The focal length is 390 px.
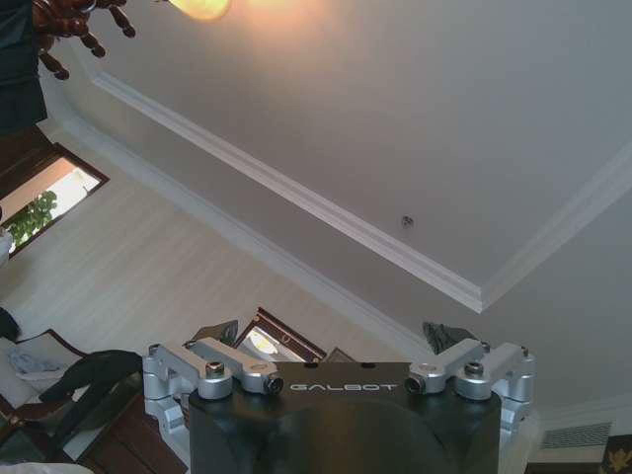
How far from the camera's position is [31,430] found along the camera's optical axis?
2.630m

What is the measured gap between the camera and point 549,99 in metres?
1.516

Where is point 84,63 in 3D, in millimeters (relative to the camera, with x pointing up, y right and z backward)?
(1612, -2077, -3490)

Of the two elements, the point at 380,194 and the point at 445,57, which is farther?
the point at 380,194

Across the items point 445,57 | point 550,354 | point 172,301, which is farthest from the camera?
point 172,301

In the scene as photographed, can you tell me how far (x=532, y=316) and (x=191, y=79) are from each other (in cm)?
284.1

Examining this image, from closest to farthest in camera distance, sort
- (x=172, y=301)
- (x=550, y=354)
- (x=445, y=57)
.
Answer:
(x=445, y=57), (x=550, y=354), (x=172, y=301)

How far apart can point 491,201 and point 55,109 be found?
4.803 meters

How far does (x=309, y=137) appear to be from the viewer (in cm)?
256.1

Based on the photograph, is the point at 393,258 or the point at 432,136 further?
the point at 393,258

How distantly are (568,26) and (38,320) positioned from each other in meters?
4.304

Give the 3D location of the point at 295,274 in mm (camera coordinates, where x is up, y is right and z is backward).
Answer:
(-333, -163, -3831)

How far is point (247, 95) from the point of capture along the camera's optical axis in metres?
2.614

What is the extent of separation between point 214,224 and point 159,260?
65.7 cm

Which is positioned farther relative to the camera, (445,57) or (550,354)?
(550,354)

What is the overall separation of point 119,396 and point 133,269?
1.420 meters

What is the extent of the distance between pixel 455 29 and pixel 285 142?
4.737ft

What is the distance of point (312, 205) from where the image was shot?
3.012m

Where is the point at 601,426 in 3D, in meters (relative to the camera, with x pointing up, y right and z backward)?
(-1.205, 1.876, -2.495)

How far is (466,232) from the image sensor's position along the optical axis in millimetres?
2350

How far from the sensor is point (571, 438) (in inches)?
106.99

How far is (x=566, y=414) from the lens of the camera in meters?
2.893

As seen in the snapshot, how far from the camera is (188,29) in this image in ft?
8.059
